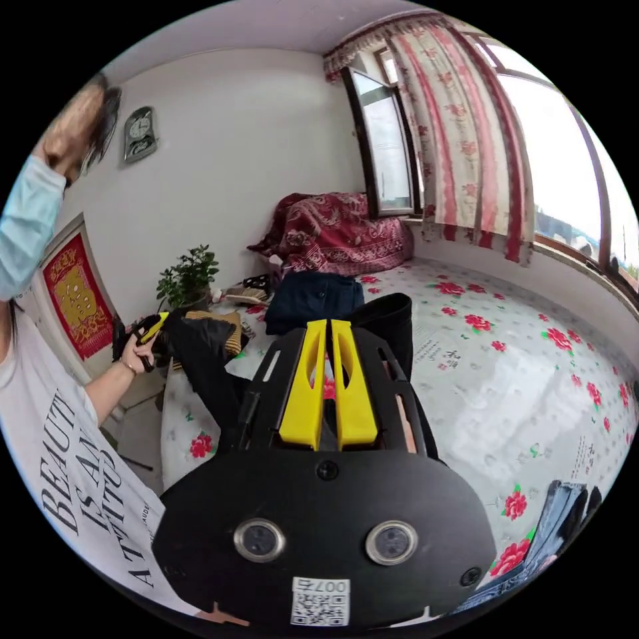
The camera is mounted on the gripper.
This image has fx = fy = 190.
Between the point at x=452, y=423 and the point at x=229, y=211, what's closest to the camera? the point at x=452, y=423
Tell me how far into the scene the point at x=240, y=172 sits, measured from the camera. 105.4 cm
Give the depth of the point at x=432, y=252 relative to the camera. 133.8 cm
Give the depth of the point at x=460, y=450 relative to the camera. 31.2 cm
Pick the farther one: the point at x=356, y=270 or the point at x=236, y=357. the point at x=356, y=270
